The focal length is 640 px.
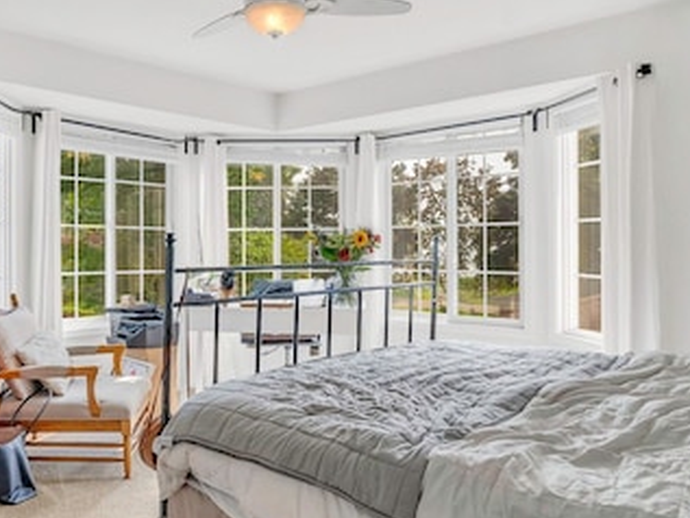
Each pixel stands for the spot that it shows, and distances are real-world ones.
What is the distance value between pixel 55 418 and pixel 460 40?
3.15 m

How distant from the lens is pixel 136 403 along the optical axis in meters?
3.20

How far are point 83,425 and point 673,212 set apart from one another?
3199mm

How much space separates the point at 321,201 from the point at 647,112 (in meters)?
2.63

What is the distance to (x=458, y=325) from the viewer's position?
507cm

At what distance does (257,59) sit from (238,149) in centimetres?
120

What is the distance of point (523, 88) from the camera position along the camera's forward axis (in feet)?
13.4

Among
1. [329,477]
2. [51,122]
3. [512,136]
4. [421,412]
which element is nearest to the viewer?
[329,477]

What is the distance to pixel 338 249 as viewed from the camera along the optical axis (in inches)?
144

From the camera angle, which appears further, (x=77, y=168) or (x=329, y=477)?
(x=77, y=168)

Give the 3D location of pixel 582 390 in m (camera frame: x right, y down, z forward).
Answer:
(0.73, 0.42, 2.22)

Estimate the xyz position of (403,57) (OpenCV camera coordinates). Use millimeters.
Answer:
(361, -1342, 4333)

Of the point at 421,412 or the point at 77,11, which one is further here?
the point at 77,11

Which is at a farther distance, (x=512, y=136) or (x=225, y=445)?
(x=512, y=136)

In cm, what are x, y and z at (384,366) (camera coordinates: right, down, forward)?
(13, 40, 245)

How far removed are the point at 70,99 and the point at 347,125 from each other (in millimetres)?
2111

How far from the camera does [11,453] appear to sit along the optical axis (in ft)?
9.21

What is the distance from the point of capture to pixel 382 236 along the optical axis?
5357mm

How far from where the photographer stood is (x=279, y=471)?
170 centimetres

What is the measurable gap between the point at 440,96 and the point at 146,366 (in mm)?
2611

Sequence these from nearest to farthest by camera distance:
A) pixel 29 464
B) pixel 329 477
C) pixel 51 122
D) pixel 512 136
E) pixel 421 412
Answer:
1. pixel 329 477
2. pixel 421 412
3. pixel 29 464
4. pixel 51 122
5. pixel 512 136

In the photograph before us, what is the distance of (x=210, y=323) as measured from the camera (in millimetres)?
4262

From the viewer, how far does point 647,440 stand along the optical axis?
179cm
